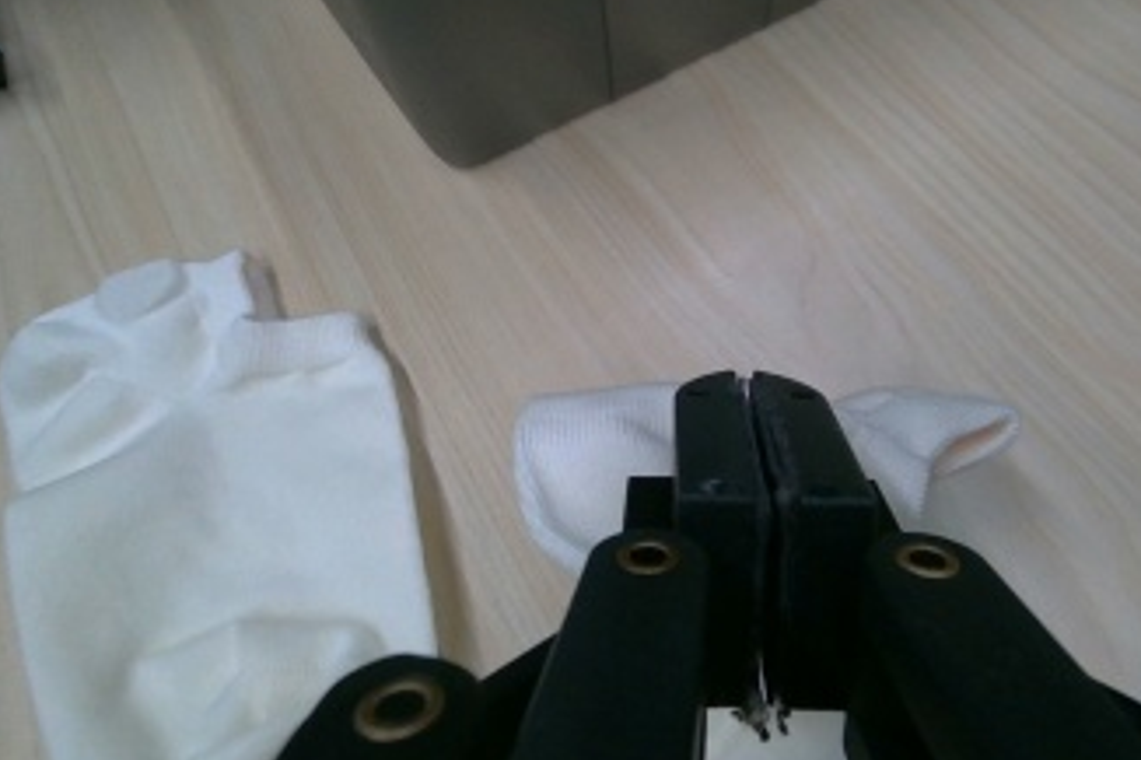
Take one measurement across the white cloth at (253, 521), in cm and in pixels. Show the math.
Real size ≈ 9.4 cm
Opposite edges: (7, 560), (412, 497)
Size in the image = sqrt((412 - 7)^2 + (560 - 497)^2) = 410 px
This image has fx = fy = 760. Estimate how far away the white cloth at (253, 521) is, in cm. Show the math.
Depth = focal length * real size / size in the image = 760 * 9.4 / 410 = 17.4 cm
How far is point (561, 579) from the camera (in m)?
0.170
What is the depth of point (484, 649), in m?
0.163
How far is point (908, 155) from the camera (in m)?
0.223
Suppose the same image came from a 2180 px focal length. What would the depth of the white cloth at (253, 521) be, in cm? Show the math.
Depth = focal length * real size / size in the image = 2180 * 9.4 / 410 = 50.0 cm
